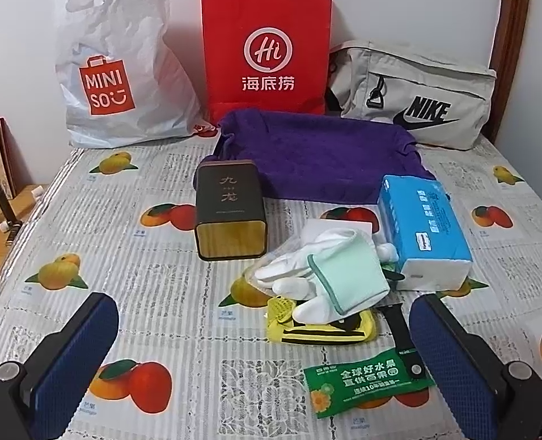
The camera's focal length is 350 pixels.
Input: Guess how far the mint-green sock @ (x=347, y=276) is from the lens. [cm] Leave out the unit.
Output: 32.0
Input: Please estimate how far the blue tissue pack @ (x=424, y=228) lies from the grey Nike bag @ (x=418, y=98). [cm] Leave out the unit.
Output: 33.5
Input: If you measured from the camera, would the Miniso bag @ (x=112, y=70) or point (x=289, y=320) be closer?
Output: point (x=289, y=320)
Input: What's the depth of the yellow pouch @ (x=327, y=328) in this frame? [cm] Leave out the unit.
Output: 31.7
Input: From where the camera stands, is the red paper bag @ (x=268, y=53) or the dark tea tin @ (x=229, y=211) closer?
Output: dark tea tin
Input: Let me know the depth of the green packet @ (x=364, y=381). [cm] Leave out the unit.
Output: 29.7
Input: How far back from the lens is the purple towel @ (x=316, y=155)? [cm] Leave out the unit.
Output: 59.1
